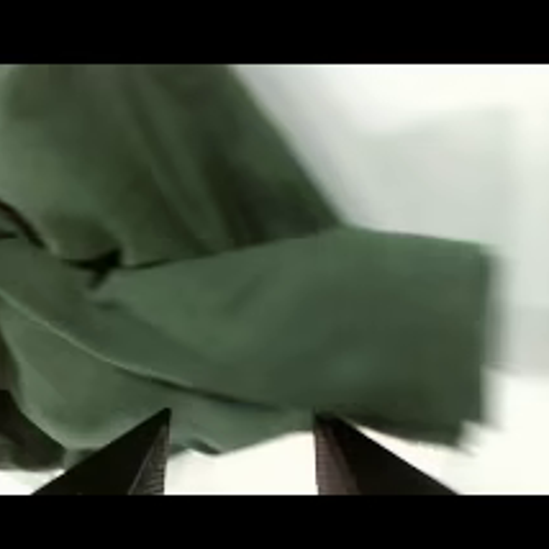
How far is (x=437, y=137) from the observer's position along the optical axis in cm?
14.7

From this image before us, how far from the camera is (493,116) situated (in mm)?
138

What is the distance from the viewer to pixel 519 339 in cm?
15.3

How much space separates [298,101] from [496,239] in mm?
64

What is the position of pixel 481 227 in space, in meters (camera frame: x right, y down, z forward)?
(0.050, -0.011, 0.149)

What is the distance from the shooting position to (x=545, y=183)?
137 mm

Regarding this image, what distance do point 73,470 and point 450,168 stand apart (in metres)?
0.12

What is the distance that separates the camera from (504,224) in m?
0.14

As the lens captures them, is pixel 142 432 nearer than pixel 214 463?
Yes

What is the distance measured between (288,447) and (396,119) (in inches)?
5.01

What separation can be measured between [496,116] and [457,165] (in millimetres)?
14

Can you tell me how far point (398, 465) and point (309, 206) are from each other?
0.243ft

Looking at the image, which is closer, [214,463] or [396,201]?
[396,201]

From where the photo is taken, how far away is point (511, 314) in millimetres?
152

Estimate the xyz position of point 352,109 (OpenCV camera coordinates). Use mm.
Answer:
(20, -43, 158)

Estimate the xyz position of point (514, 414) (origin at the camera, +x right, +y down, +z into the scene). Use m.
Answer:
(0.065, 0.038, 0.162)

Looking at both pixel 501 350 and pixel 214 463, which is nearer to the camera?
pixel 501 350

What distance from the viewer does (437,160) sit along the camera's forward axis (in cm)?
14.9

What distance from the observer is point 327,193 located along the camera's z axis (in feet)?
0.56

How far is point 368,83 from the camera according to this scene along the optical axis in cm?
15.3
